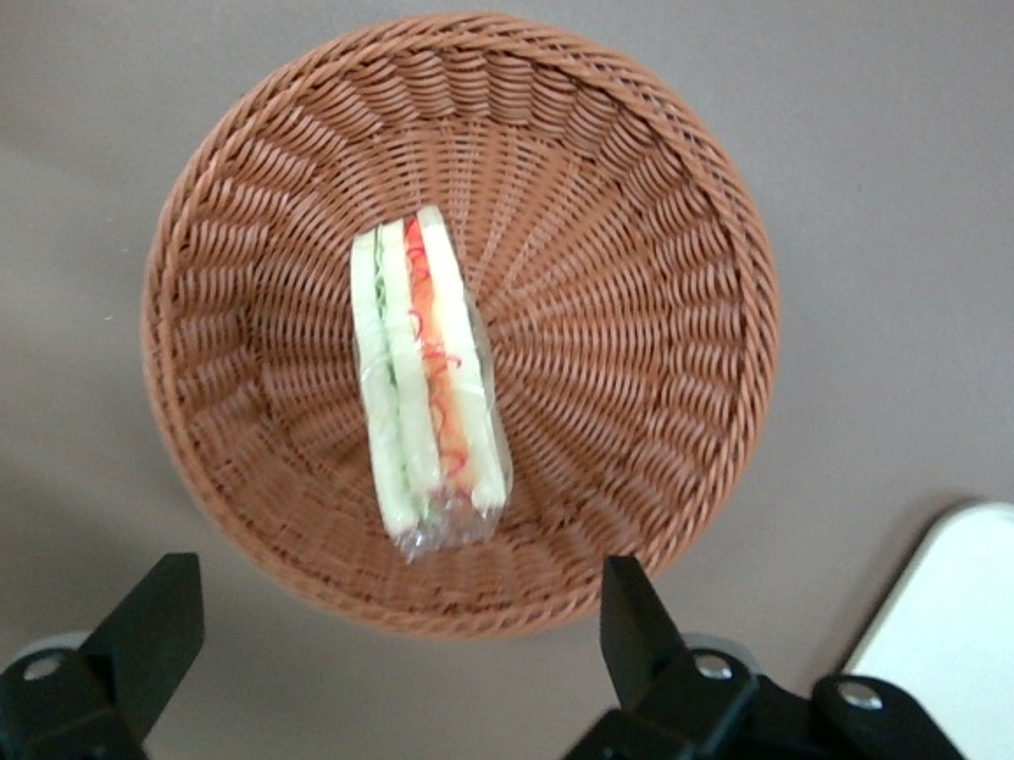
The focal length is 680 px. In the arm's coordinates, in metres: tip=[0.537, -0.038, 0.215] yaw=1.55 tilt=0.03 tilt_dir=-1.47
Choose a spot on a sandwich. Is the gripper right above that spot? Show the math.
Sandwich: at (427, 381)
Where the gripper would land: (430, 440)
Offset right in the picture ≈ -0.001 m
Offset up in the picture ≈ 0.020 m
Picture right, in the arm's axes = (cos(yaw), sin(yaw)) = (cos(1.55), sin(1.55)) = (0.021, 1.000)
Picture up, in the arm's axes = (-sin(yaw), cos(yaw)) = (-1.000, 0.021)
Move = offset right * picture right + offset up * picture up = -0.001 * (0.021, 1.000) + 0.020 * (-1.000, 0.021) = (-0.020, -0.001) m
Target = tip + move = (0.537, -0.038) + (-0.020, -0.001) = (0.517, -0.039) m
Length of the move = sqrt((-0.020)^2 + (-0.001)^2) = 0.02002 m
Lined up (within 0.02 m)? 0.02002 >= 0.02, so no
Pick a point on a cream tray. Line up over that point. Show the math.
Cream tray: at (953, 622)
Where the gripper would land: (430, 440)
Offset right in the picture ≈ 0.295 m
Offset up in the picture ≈ -0.148 m
Picture right, in the arm's axes = (cos(yaw), sin(yaw)) = (cos(1.55), sin(1.55)) = (0.021, 1.000)
Picture up, in the arm's axes = (-sin(yaw), cos(yaw)) = (-1.000, 0.021)
Move = offset right * picture right + offset up * picture up = 0.295 * (0.021, 1.000) + (-0.148) * (-1.000, 0.021) = (0.154, 0.292) m
Target = tip + move = (0.537, -0.038) + (0.154, 0.292) = (0.691, 0.254) m
Length of the move = sqrt(0.154^2 + 0.292^2) = 0.330 m
Already lined up (within 0.02 m)? 0.330 >= 0.02, so no
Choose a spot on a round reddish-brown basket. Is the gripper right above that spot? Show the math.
Round reddish-brown basket: at (628, 322)
Where the gripper would land: (430, 440)
Offset right in the picture ≈ 0.097 m
Offset up in the picture ≈ 0.032 m
Picture right, in the arm's axes = (cos(yaw), sin(yaw)) = (cos(1.55), sin(1.55)) = (0.021, 1.000)
Picture up, in the arm's axes = (-sin(yaw), cos(yaw)) = (-1.000, 0.021)
Move = offset right * picture right + offset up * picture up = 0.097 * (0.021, 1.000) + 0.032 * (-1.000, 0.021) = (-0.030, 0.098) m
Target = tip + move = (0.537, -0.038) + (-0.030, 0.098) = (0.507, 0.060) m
Length of the move = sqrt((-0.030)^2 + 0.098^2) = 0.102 m
Lined up (within 0.02 m)? 0.102 >= 0.02, so no
